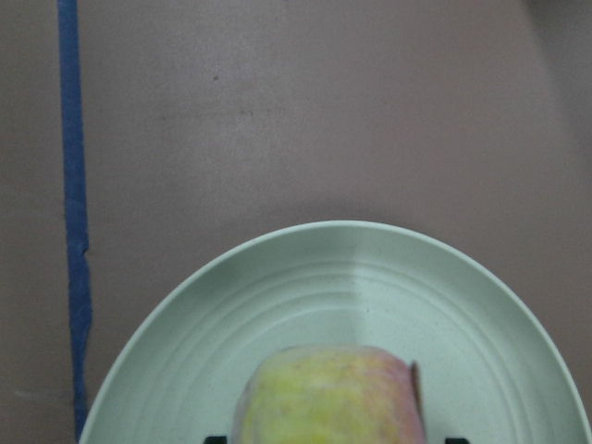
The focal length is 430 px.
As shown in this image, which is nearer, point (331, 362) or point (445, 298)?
point (331, 362)

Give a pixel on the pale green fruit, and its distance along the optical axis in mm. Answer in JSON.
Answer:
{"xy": [329, 399], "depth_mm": 130}

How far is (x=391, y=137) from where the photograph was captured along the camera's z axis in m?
0.252

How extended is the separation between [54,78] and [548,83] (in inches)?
11.81

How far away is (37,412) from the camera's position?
0.187 metres

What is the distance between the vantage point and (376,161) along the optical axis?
9.69 inches

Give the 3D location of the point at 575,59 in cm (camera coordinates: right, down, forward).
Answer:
(19.1, -11.1, 29.2)

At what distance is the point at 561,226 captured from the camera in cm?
25.8

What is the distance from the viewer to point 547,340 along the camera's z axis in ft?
0.670

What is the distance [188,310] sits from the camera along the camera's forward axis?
0.185 metres

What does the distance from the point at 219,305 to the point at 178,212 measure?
5.5 centimetres

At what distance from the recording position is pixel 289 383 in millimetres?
137

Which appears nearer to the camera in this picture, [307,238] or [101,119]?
[307,238]

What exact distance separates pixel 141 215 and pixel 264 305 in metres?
0.077

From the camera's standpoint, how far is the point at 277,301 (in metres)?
0.209

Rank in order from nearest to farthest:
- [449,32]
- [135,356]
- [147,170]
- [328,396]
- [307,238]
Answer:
1. [328,396]
2. [135,356]
3. [307,238]
4. [147,170]
5. [449,32]

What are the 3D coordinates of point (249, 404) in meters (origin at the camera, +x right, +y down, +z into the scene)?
(-0.016, 0.062, 0.143)

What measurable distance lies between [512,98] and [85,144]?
0.256 meters
